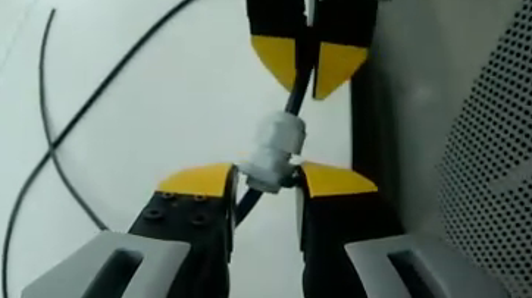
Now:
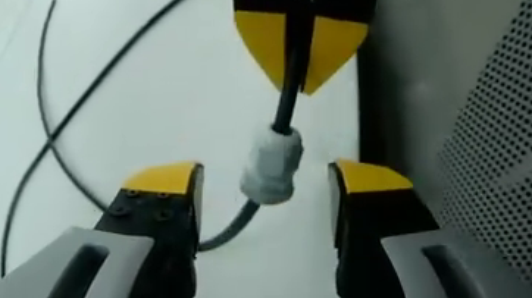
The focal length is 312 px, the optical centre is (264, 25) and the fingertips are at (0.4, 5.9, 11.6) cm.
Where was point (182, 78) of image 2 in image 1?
[184, 86]
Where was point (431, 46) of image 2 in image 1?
[427, 54]
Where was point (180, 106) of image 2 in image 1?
[181, 114]
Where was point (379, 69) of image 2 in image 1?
[376, 77]
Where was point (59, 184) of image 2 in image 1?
[59, 193]
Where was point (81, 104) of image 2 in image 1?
[83, 114]
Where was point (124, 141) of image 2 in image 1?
[125, 150]
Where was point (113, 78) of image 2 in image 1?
[115, 88]
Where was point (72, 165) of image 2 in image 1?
[73, 174]
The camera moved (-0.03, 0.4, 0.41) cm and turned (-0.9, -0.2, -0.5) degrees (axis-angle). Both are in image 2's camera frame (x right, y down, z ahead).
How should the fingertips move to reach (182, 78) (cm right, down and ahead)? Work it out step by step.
In image 1: (184, 86)
Lens distortion: small
With the camera's turn undone = (184, 86) rotated by (0.9, 0.2, 0.5) degrees = (185, 80)
Disparity in x = 185 - 182 = 3 px, too small to triangulate
Depth by eye ≈ 26.0 cm
Right of the camera ≈ -7.1 cm
Down from the camera ≈ 4.6 cm
Offset = (right, down, depth) - fingertips = (-7.1, 4.6, 26.0) - (0.4, 5.9, 11.6) = (-7.5, -1.3, 14.4) cm
If I closed now, would that point be between the fingertips? no
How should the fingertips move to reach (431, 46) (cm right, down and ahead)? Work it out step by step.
In image 1: (427, 54)
Lens distortion: too large to triangulate
Depth by eye ≈ 20.7 cm
Right of the camera ≈ 12.3 cm
Down from the camera ≈ 1.5 cm
Offset = (right, down, depth) - fingertips = (12.3, 1.5, 20.7) - (0.4, 5.9, 11.6) = (11.9, -4.4, 9.1) cm
If I closed now, would that point be between the fingertips? no
